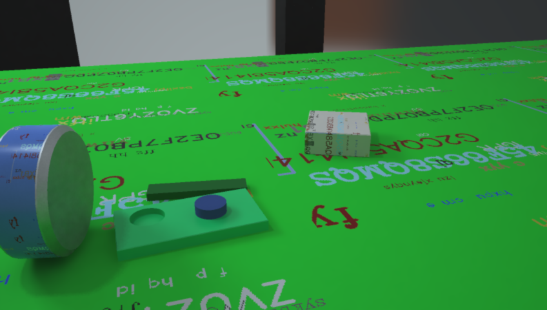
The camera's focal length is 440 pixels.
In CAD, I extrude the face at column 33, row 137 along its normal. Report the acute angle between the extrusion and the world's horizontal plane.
75 degrees

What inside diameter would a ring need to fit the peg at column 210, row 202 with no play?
24 mm

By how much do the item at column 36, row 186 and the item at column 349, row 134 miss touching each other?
206 mm

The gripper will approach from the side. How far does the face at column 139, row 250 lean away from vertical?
1 degree

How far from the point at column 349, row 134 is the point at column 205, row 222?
188 mm

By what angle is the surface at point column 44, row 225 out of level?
88 degrees

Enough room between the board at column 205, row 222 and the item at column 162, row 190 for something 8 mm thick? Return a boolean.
False

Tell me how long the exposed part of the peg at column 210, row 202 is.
8 mm

